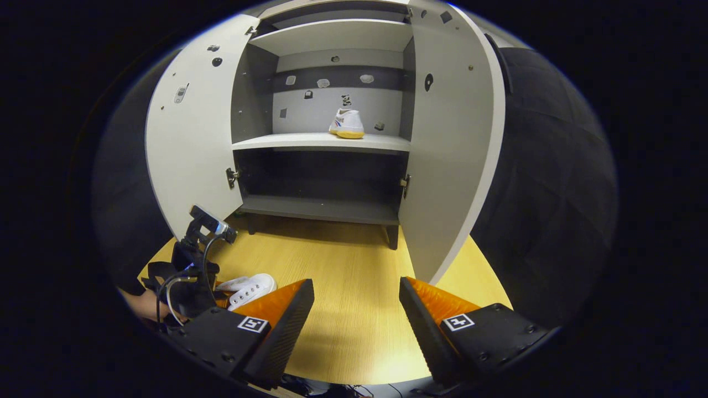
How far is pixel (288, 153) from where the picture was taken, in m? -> Somewhere near 0.658 meters.
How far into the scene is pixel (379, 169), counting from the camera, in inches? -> Roughly 26.9 inches.
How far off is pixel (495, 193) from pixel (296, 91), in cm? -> Approximately 104.1 centimeters.
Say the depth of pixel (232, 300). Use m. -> Estimated at 0.228 meters.
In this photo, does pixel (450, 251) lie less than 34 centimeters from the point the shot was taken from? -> Yes.
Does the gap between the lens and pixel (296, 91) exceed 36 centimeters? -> Yes.
